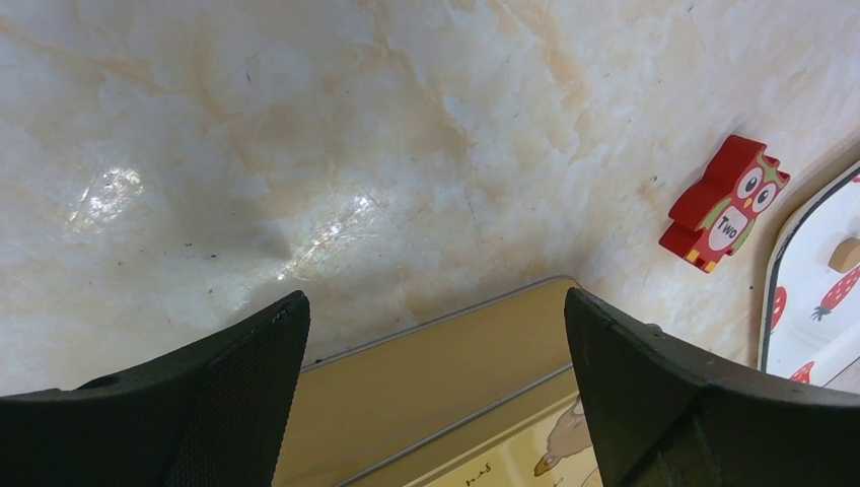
The straight-line distance between the gripper tips and the small red owl block is 173 millimeters.
